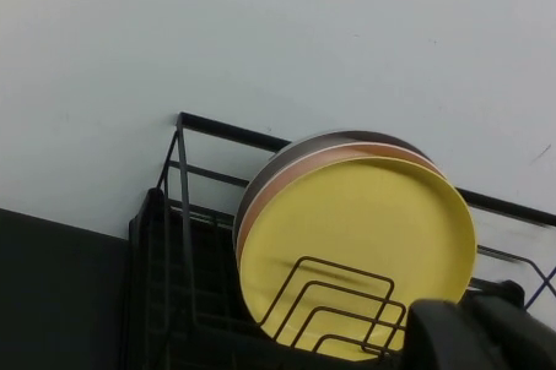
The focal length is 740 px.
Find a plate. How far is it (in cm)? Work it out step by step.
Pixel: (376, 216)
Endpoints: (255, 320), (453, 188)
Span in pixels = sqrt((453 - 255)**2 + (320 - 188)**2) = 238 px
Real span ~ 20.0 cm
Depth = focal length * real span / span in pixels = 740 * 20.0 / 238 = 62.2 cm
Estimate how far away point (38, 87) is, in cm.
69.7
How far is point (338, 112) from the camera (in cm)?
71.5
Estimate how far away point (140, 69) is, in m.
0.689
